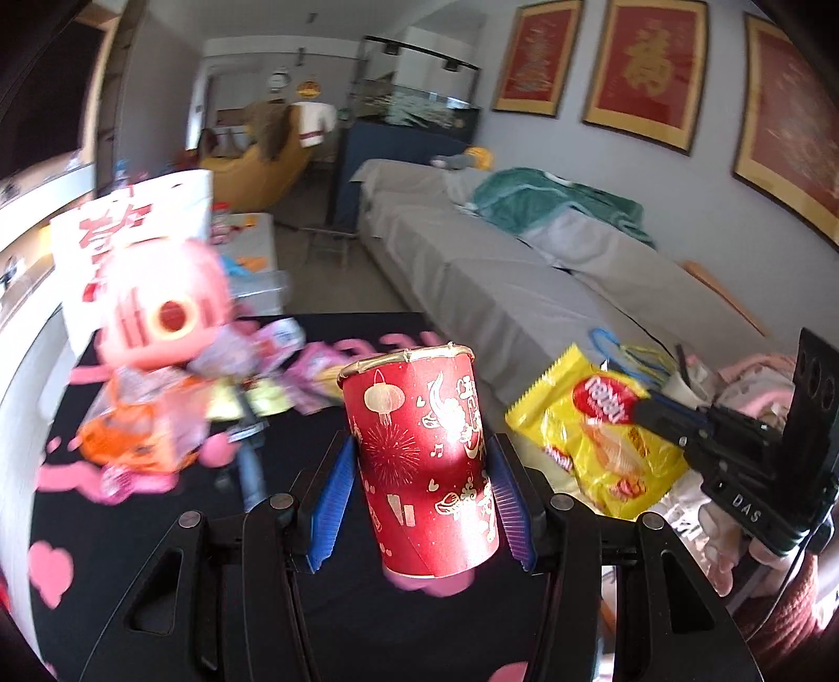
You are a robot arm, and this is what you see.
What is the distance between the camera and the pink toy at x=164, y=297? 26.9 cm
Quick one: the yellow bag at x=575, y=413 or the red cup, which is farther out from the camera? The yellow bag
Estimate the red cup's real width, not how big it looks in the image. 4.5 cm
